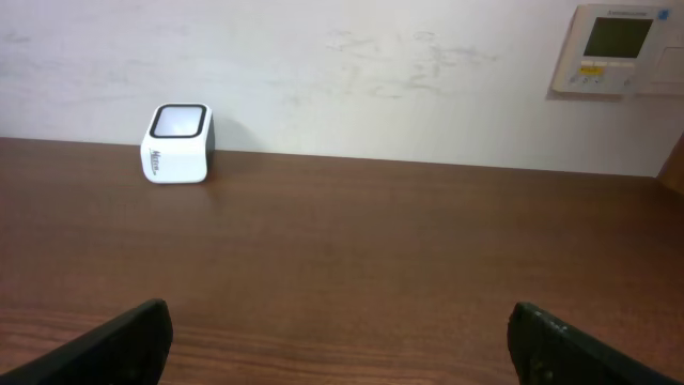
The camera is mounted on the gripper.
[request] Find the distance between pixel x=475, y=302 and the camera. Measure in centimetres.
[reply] 33.7 cm.
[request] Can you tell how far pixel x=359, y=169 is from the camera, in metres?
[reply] 0.592 m.
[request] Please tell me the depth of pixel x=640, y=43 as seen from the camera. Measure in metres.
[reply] 0.513 m.
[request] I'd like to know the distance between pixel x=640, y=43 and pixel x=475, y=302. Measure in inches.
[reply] 19.3 in.
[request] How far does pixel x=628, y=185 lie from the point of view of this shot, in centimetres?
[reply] 58.8 cm.
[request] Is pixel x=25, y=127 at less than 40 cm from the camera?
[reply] No.
